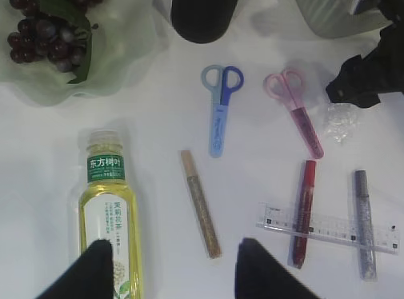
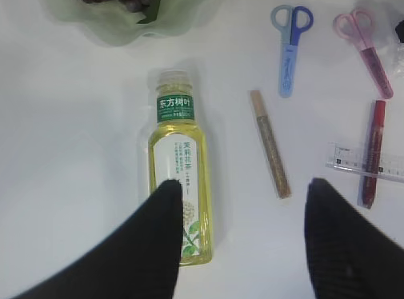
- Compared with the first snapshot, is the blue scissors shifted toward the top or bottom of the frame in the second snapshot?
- Top
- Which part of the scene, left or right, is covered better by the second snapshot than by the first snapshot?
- Left
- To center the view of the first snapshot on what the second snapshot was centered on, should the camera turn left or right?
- Left
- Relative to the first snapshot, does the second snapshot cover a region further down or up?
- Down
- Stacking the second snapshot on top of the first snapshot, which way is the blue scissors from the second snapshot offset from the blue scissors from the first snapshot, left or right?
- Right
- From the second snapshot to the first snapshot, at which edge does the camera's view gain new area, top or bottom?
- Top
